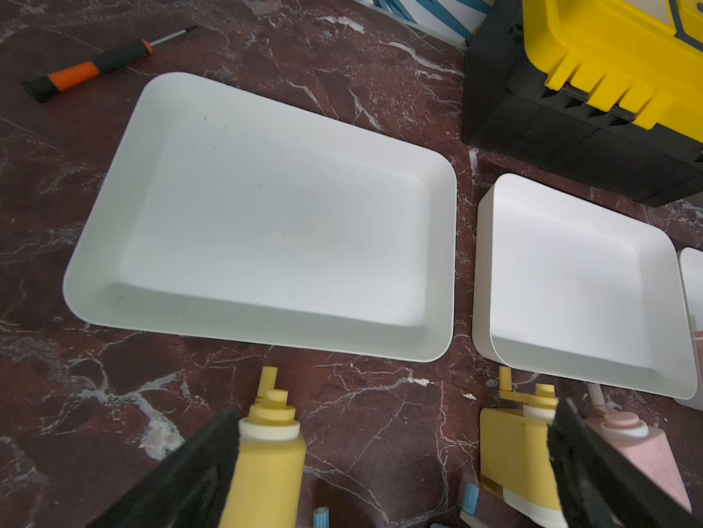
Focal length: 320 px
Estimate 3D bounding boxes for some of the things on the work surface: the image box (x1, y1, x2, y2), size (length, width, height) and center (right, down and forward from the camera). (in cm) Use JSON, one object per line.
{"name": "white tray", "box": [63, 73, 456, 361], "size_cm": [27.2, 18.7, 3.5], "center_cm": [-4.1, -3.3, 28.5]}
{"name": "white tray", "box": [472, 175, 697, 398], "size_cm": [27.6, 18.8, 3.7], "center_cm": [25.8, 2.3, 33.7]}

